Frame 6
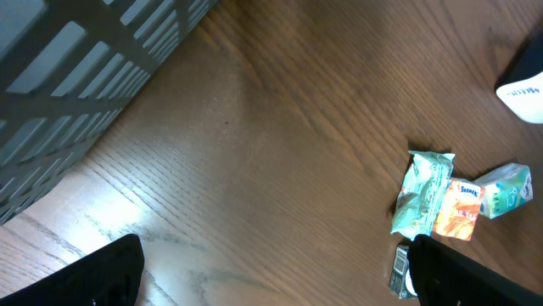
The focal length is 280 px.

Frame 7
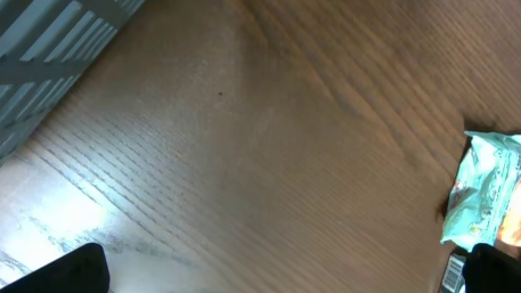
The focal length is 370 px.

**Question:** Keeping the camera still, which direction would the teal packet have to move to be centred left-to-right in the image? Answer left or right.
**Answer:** left

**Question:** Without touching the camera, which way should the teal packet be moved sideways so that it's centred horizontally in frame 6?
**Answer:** left

